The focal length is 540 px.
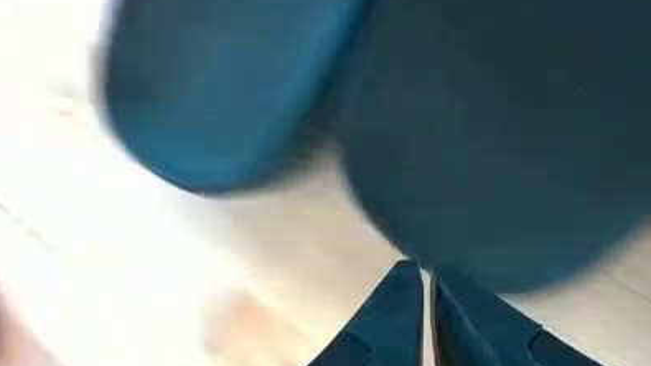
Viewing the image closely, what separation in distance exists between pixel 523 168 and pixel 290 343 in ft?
0.342

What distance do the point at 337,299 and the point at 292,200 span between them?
0.110 ft

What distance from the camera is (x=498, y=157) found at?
0.109 m

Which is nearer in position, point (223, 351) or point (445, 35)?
point (445, 35)

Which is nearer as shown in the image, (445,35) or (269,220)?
(445,35)

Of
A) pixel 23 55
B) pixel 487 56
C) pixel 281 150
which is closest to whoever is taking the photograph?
pixel 487 56

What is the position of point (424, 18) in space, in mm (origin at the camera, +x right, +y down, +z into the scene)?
(21, -35, 113)

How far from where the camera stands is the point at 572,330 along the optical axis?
13.2 centimetres

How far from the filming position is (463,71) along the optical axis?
0.360ft

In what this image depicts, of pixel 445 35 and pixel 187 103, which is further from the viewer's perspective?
pixel 187 103

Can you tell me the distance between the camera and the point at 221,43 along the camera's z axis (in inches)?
5.39

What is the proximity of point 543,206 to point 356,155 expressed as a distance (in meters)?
0.044

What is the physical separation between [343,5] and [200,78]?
1.71 inches

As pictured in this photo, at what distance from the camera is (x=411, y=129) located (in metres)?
0.117

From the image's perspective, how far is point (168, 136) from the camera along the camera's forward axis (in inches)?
5.84

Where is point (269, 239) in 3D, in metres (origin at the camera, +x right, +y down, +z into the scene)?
(-0.017, 0.018, 0.176)

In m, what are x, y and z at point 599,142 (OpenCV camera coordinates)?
(0.053, -0.008, 0.099)

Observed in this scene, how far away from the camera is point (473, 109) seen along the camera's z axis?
4.32 inches

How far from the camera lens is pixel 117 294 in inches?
8.47

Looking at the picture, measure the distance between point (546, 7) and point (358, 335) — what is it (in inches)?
2.84

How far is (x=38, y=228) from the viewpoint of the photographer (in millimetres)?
234

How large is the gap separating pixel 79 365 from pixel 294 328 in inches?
4.42

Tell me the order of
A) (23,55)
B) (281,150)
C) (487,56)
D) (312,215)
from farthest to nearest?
1. (23,55)
2. (312,215)
3. (281,150)
4. (487,56)
